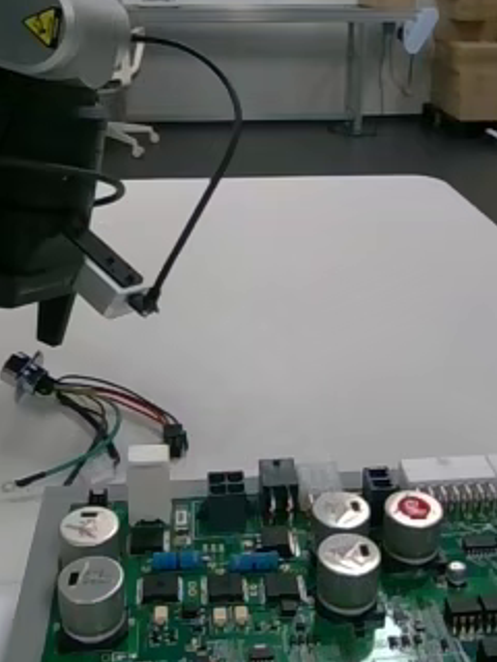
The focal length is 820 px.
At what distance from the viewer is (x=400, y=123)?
539.1cm

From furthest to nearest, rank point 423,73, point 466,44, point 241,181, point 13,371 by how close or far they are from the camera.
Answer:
point 423,73, point 466,44, point 241,181, point 13,371

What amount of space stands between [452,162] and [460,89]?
727 mm

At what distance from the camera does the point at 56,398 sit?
63.9 centimetres

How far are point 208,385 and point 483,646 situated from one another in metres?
0.457

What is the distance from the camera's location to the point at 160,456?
263 mm

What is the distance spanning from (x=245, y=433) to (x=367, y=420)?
0.092 meters

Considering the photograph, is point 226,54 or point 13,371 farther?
point 226,54

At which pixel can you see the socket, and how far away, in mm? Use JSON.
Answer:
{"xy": [32, 373], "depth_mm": 629}

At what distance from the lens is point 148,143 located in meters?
4.870

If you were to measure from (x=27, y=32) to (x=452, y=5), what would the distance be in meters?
5.060

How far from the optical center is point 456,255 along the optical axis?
0.951 m

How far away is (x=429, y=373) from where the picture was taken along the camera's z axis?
68.3 centimetres

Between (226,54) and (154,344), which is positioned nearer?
(154,344)

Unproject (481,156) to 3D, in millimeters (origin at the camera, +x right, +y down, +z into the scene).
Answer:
(1335, -1004, 4567)

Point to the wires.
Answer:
[104, 404]

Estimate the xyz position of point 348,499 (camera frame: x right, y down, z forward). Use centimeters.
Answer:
(3.1, 5.2, 25.7)

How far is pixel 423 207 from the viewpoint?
3.734 ft

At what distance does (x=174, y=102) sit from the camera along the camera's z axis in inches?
206.74
